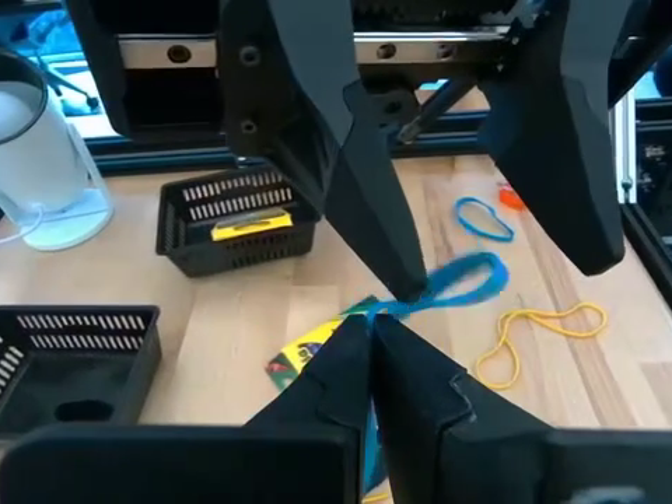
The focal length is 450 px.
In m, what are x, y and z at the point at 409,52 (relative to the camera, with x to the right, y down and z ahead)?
(0.023, -0.062, 0.142)

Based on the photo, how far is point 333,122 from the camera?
10.5 centimetres

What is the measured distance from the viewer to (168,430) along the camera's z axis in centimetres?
3.5

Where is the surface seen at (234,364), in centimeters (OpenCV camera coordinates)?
(-8.7, 9.6, 38.4)

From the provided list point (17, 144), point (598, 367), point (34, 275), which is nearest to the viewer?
point (598, 367)

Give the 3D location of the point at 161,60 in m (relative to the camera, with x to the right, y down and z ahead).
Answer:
(-0.047, -0.052, 0.121)

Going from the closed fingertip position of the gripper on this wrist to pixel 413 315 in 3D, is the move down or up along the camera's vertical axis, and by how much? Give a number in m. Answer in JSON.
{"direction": "down", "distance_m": 0.037}

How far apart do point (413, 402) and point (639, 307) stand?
411 mm

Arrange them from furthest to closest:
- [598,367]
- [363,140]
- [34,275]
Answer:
[34,275], [598,367], [363,140]

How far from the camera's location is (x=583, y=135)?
11.9 cm

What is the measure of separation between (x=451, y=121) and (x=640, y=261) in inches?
11.05

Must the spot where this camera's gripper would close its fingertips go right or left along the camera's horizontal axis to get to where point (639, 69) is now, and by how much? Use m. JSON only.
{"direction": "right", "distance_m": 0.103}

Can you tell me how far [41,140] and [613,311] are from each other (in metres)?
0.548

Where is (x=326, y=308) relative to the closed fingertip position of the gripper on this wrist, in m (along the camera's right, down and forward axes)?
(-0.016, 0.032, 0.309)

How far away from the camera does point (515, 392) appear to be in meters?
0.347

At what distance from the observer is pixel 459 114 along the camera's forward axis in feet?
1.998

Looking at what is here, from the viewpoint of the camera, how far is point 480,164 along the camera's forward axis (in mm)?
560

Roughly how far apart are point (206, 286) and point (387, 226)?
1.242 feet

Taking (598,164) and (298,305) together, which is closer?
(598,164)

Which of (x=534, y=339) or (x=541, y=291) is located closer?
(x=534, y=339)

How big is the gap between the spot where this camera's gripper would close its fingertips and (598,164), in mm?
74

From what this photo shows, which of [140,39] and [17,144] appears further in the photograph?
[17,144]

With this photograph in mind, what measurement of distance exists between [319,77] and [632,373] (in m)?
0.364

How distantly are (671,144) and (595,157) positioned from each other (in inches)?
22.26

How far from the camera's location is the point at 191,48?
0.123m

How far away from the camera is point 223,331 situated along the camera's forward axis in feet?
1.347

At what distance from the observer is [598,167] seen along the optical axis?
0.386 feet
